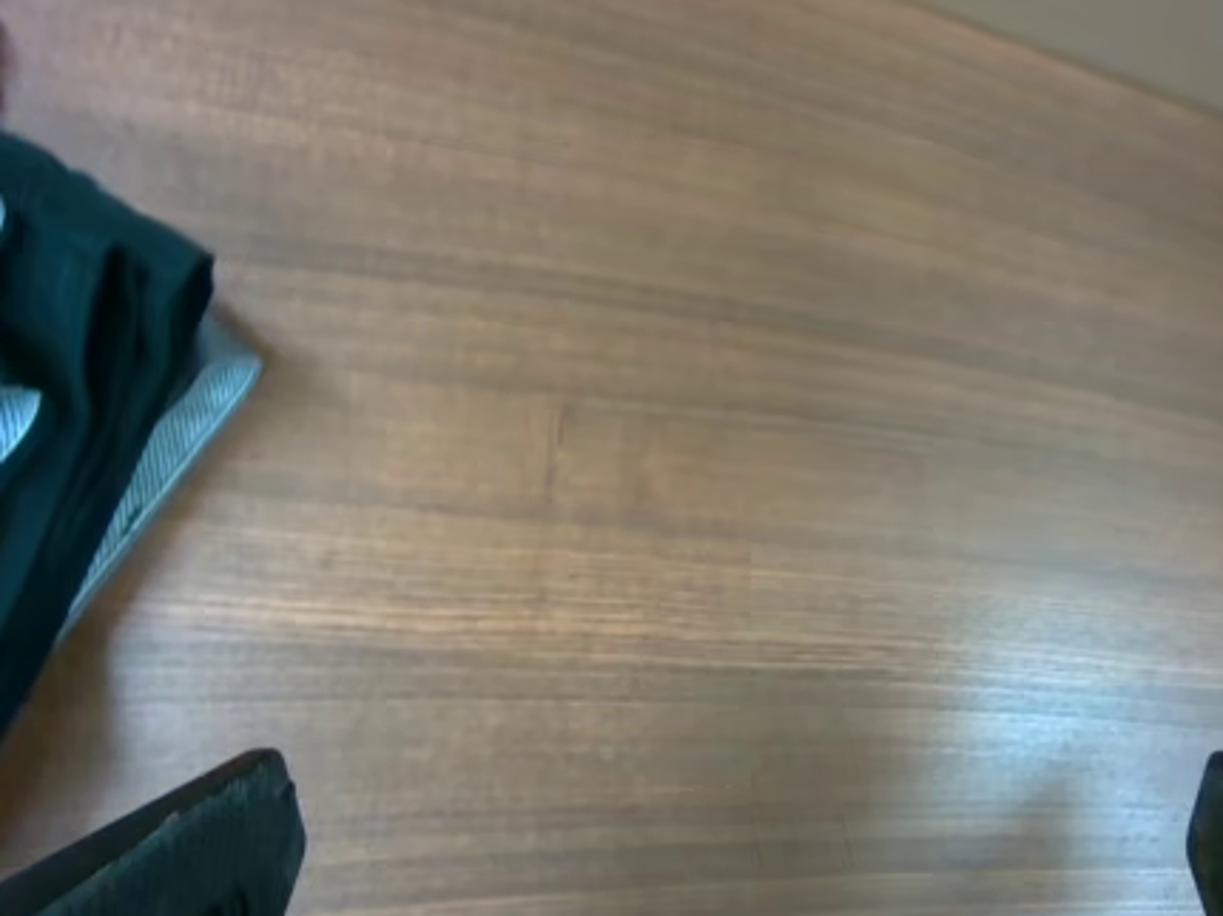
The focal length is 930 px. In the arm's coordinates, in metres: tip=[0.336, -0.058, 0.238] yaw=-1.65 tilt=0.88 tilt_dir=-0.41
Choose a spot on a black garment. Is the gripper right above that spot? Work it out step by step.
Black garment: at (83, 300)
Spot straight below the gripper: (475, 812)
Error right in the picture ≈ -0.123 m
Error up in the picture ≈ 0.123 m
Picture right, in the arm's axes = (cos(yaw), sin(yaw)) = (cos(-1.65), sin(-1.65)) = (-0.079, -0.997)
Picture up, in the arm's axes = (-sin(yaw), cos(yaw)) = (0.997, -0.079)
Move = error right * picture right + error up * picture up = -0.123 * (-0.079, -0.997) + 0.123 * (0.997, -0.079) = (0.132, 0.113) m
New position = tip + move = (0.336, -0.058) + (0.132, 0.113) = (0.468, 0.055) m
Length of the move = sqrt(0.132^2 + 0.113^2) = 0.174 m
Lined up (within 0.02 m)? 0.174 >= 0.02, so no
